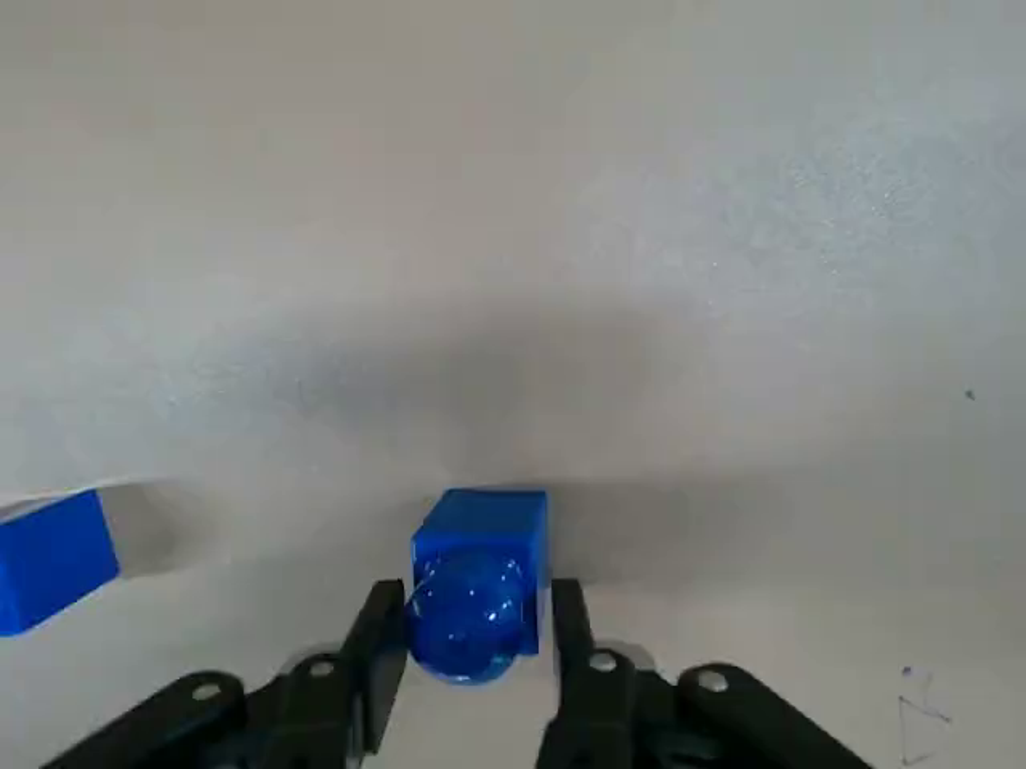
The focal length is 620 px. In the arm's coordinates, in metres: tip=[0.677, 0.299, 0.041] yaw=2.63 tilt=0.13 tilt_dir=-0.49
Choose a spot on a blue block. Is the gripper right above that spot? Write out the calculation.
Blue block: pixel (58, 556)
Where the gripper would land: (481, 604)
Gap right in the image ≈ -0.123 m
Gap up in the image ≈ 0.006 m
Image right, in the arm's axes = (cos(yaw), sin(yaw)) = (cos(2.63), sin(2.63)) = (-0.872, 0.490)
Image up, in the arm's axes = (-sin(yaw), cos(yaw)) = (-0.490, -0.872)
Move = gap right * image right + gap up * image up = -0.123 * (-0.872, 0.490) + 0.006 * (-0.490, -0.872) = (0.104, -0.066) m
New position = tip + move = (0.677, 0.299) + (0.104, -0.066) = (0.781, 0.233) m
Length of the move = sqrt(0.104^2 + (-0.066)^2) = 0.123 m
Lined up (within 0.02 m)? 0.123 >= 0.02, so no
